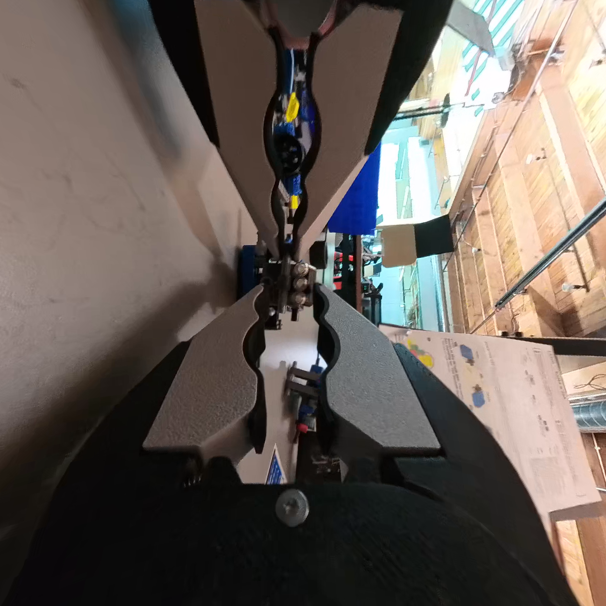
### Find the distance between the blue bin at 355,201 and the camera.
Its depth is about 544 millimeters.

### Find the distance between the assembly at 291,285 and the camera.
Its depth is about 157 millimeters.

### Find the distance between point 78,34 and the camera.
Its depth is about 80 millimeters.

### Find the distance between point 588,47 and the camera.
Its depth is about 3717 millimeters.

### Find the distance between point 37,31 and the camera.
Its depth is about 69 millimeters.

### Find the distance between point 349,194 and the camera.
Its depth is about 536 millimeters.

